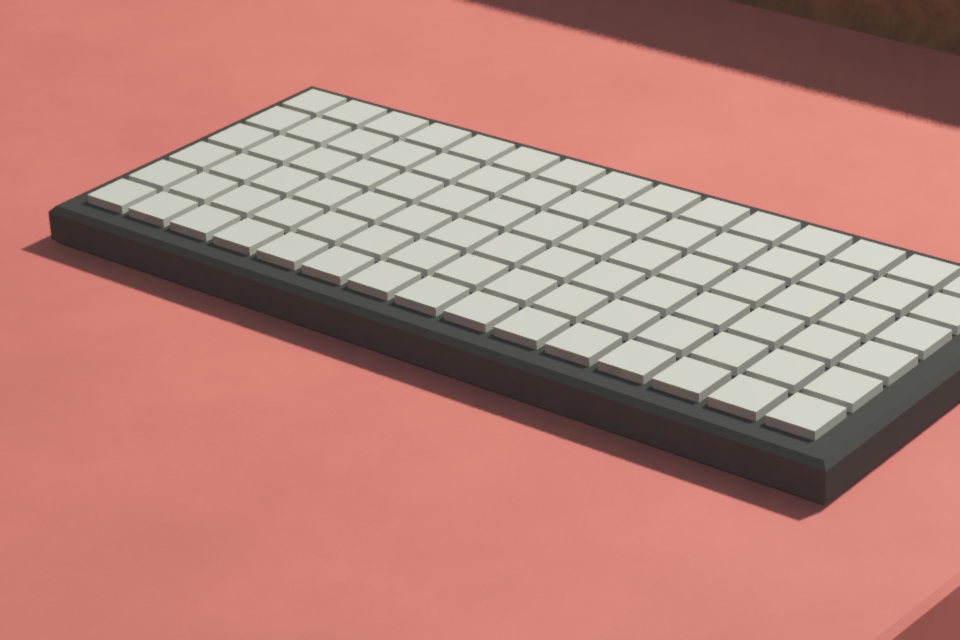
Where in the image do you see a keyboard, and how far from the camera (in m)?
[552, 283], 0.820 m

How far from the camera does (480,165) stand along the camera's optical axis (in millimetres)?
909

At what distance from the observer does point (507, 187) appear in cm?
88.8

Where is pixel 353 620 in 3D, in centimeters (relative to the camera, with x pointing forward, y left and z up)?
(68.9, 3.2, -7.6)

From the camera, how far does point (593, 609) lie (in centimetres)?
68.9

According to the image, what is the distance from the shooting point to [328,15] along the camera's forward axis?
1087 mm

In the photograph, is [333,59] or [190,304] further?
[333,59]

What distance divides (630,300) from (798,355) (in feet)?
0.202

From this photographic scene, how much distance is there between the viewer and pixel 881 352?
772 mm

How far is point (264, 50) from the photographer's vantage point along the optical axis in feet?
3.460

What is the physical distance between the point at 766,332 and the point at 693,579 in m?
0.110

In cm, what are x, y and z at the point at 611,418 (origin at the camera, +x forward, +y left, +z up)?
(76.6, -3.7, -2.8)

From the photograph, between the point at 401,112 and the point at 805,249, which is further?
the point at 401,112

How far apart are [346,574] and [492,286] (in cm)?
14.1

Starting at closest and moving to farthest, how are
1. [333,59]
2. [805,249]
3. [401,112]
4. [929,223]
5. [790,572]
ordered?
[790,572], [805,249], [929,223], [401,112], [333,59]

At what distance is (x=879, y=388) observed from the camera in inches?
29.76

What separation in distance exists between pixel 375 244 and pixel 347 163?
6.8 centimetres

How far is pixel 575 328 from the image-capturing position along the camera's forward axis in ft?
2.601
